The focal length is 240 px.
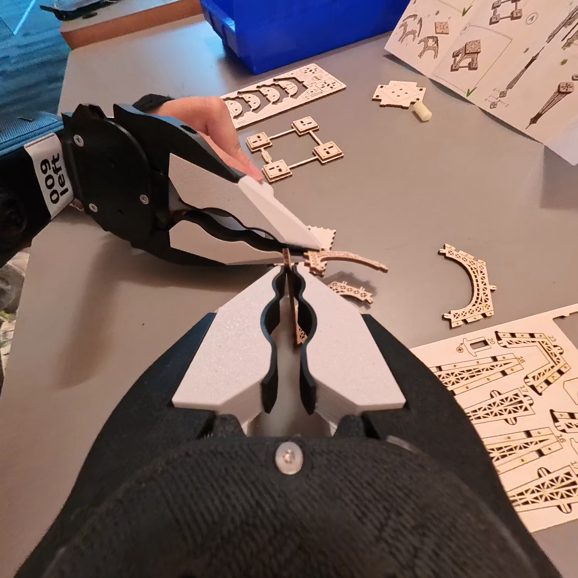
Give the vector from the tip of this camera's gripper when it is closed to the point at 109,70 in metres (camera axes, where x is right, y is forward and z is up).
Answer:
(-0.319, 0.278, 0.373)

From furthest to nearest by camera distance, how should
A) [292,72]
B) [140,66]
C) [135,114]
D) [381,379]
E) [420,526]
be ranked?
[140,66], [292,72], [135,114], [381,379], [420,526]

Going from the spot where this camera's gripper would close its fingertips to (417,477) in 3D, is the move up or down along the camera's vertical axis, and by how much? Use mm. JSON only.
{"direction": "down", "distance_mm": 51}

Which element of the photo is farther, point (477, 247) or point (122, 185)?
point (477, 247)

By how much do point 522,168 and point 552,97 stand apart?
2.74 inches

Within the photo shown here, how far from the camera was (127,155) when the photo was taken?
0.136m

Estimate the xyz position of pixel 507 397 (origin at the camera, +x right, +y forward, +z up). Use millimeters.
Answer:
(123, 137, -61)

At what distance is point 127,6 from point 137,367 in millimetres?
810

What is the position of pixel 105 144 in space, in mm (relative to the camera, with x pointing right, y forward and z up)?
(-103, 135, 81)

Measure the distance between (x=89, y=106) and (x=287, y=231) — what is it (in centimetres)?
12.6

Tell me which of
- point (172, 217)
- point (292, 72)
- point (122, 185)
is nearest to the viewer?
point (122, 185)

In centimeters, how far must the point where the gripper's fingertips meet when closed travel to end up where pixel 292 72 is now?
35.6

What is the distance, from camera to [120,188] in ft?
0.489

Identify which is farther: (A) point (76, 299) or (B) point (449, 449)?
(A) point (76, 299)

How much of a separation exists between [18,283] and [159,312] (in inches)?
7.55

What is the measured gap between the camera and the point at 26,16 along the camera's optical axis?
3.353 m

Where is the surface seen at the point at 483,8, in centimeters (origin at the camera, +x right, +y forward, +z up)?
(20.9, 26.1, 30.2)

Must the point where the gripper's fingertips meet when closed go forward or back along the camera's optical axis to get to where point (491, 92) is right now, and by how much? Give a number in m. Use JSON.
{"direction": "forward", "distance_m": 0.104}

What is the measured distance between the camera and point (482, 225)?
0.196m

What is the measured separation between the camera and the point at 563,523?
11.2cm

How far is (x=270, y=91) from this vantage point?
330 millimetres

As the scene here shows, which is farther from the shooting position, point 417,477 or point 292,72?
point 292,72

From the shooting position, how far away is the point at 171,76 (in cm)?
39.5

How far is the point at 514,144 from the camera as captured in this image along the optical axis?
23.6cm

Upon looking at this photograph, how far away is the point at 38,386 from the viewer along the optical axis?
6.69 inches

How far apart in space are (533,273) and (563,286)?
0.018 meters

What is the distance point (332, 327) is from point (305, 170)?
0.212m
